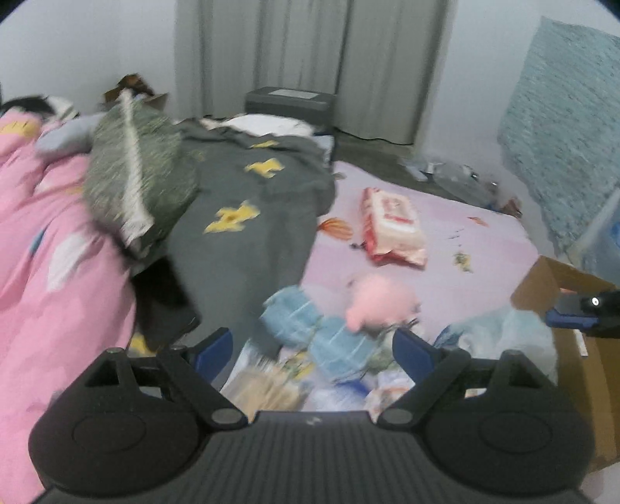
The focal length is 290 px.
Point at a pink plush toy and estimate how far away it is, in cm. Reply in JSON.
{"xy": [382, 304], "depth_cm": 36.0}
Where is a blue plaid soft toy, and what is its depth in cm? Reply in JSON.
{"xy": [310, 326], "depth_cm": 34.9}
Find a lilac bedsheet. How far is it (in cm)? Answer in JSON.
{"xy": [477, 248], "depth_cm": 58.2}
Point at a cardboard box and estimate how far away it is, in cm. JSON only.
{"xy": [543, 287], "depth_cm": 37.7}
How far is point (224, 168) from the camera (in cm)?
58.1
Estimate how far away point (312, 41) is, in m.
1.774
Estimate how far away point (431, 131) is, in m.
1.890
